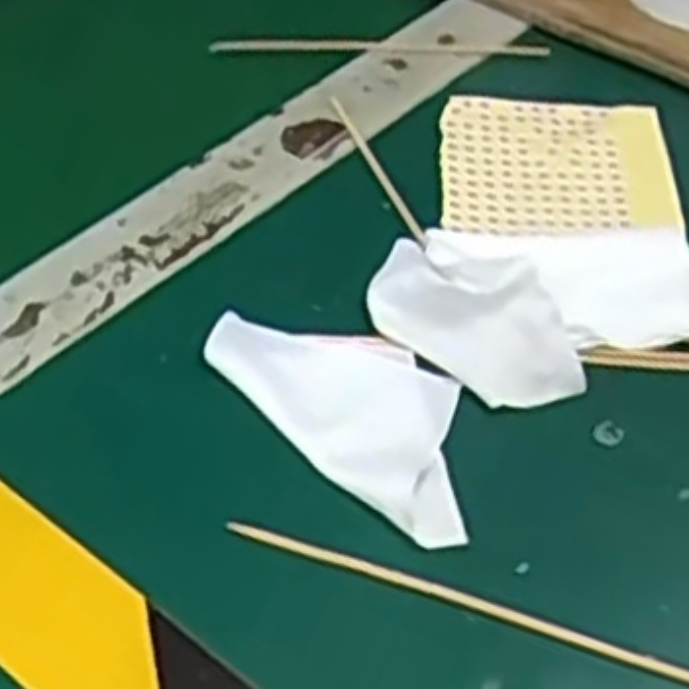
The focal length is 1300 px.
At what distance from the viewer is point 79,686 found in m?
0.34

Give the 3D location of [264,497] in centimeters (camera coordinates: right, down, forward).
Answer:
(-2.3, 4.5, 38.3)

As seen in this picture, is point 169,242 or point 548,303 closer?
point 548,303

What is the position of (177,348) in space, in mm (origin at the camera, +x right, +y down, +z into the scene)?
(-54, 1, 428)

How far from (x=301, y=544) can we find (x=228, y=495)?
0.03m

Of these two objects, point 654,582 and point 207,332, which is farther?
point 207,332

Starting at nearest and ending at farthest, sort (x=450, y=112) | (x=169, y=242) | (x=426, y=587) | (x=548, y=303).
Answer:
(x=426, y=587), (x=548, y=303), (x=169, y=242), (x=450, y=112)

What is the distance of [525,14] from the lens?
23.08 inches

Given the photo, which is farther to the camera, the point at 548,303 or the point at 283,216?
the point at 283,216

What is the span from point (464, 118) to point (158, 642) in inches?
10.20

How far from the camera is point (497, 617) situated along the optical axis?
36.1 centimetres

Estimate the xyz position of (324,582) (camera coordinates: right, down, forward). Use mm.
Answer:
(-5, 67, 371)

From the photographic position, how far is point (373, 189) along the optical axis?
1.618 feet

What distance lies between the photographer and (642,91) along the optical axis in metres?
0.55

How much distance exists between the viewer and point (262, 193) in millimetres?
490

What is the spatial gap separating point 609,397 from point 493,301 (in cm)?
4.9

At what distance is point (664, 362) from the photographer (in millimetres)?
429

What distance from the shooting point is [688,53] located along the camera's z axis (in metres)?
0.55

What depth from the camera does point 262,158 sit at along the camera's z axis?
50.6cm

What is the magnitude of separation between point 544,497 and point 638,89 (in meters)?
0.23

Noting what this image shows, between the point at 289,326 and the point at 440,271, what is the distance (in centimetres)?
5.4

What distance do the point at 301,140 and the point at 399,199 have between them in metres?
0.06

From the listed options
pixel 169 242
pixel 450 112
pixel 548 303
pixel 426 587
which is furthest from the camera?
pixel 450 112
